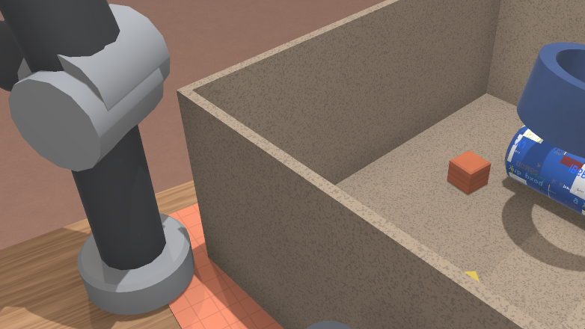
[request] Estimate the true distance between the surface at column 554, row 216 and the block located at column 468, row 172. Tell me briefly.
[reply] 85 millimetres or so.
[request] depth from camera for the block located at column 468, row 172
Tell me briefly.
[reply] 575 millimetres from the camera.
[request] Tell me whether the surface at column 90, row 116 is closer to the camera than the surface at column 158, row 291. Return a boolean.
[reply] true
